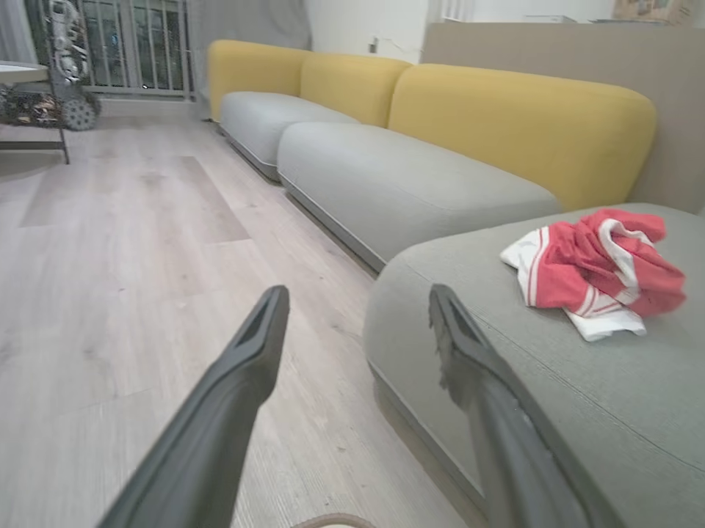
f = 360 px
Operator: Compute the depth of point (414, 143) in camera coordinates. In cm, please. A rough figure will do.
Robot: 143cm
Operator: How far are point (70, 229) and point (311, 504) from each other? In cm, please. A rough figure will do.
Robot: 126cm
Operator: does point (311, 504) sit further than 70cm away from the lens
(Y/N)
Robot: N
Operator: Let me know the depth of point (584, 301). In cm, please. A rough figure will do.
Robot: 45cm
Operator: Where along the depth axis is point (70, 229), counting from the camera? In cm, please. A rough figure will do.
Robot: 128cm
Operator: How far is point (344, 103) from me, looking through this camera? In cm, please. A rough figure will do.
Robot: 227cm
